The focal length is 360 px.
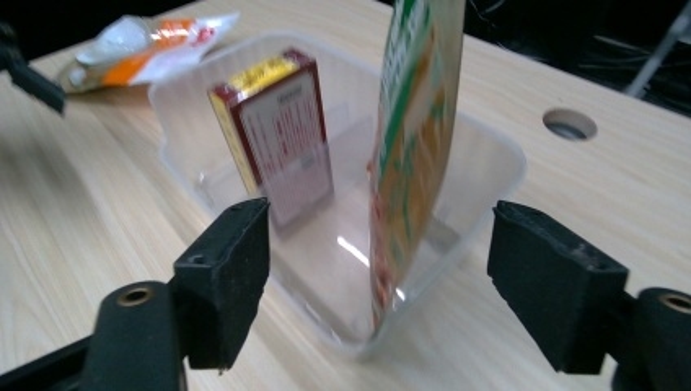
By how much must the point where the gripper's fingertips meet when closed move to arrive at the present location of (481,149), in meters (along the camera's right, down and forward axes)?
(0.075, -0.035, 0.104)

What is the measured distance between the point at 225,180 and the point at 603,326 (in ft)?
0.951

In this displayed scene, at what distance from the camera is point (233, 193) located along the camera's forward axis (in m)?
0.298

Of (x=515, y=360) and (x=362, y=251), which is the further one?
(x=362, y=251)

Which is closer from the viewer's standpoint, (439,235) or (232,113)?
(232,113)

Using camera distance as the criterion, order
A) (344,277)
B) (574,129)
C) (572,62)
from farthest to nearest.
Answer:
(572,62), (574,129), (344,277)

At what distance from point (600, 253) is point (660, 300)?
0.038 ft

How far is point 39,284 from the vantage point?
25.8 cm

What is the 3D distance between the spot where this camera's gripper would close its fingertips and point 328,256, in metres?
0.156

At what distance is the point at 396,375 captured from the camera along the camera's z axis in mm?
210

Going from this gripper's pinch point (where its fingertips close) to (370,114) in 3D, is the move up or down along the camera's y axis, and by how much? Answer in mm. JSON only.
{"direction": "up", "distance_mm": 68}

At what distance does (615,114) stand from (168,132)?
0.416 metres

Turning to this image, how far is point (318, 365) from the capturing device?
0.215 m

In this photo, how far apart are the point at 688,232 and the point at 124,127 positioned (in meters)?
0.510

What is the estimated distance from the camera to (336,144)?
9.92 inches

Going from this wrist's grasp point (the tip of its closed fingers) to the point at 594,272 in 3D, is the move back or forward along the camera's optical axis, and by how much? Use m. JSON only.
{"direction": "back", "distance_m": 0.050}

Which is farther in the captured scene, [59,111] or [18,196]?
[18,196]

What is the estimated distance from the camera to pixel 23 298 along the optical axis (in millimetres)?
251

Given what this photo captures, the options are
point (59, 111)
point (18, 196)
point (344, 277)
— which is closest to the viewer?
point (344, 277)

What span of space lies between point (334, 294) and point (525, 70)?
34.4 cm

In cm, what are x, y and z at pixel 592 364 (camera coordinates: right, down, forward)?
(4.8, 3.3, 6.9)

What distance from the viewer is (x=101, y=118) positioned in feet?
1.256

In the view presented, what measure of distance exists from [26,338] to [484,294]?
30.7 cm

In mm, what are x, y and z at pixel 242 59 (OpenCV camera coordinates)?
(-84, -111, 289)

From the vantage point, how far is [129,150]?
0.348m

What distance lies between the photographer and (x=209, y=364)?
0.227 feet

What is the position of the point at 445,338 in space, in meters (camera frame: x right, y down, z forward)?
(0.064, 0.090, 0.223)
